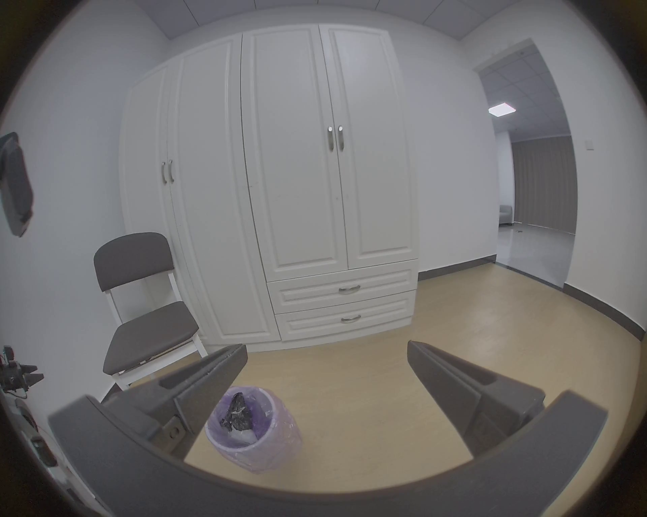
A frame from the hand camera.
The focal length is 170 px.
- What's the camera's distance to point (376, 335) (mm)? Leave out the unit.
= 979
- How far apart, point to point, are point (376, 335) and point (433, 250) (mm)? Leave out the unit.
= 1015
- Which one is more in the foreground, point (288, 312) or point (433, 250)?
= point (288, 312)
- What's the depth to point (346, 396) (mm)? Leave out the unit.
= 625
- Where along the depth axis is point (273, 375), counting from the camera (mm)? Leave out the unit.
= 769
